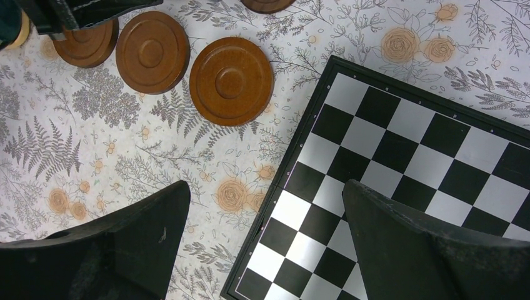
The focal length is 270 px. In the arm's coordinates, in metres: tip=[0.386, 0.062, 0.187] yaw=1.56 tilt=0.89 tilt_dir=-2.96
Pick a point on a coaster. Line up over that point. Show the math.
Coaster: pixel (230, 76)
Spot straight below the gripper: (302, 168)
Gap right in the image ≈ -0.089 m
Gap up in the image ≈ 0.113 m
Image right, in the arm's axes = (cos(yaw), sin(yaw)) = (cos(1.56), sin(1.56)) = (0.011, 1.000)
Image up, in the arm's axes = (-sin(yaw), cos(yaw)) = (-1.000, 0.011)
Move = gap right · image right + gap up · image up = -0.089 · (0.011, 1.000) + 0.113 · (-1.000, 0.011) = (-0.114, -0.088) m
Target = tip + move = (0.386, 0.062) + (-0.114, -0.088) = (0.272, -0.026) m
Length of the move = √((-0.114)² + (-0.088)²) = 0.144 m
Lined up before moving (within 0.02 m)? 0.144 ≥ 0.02, so no
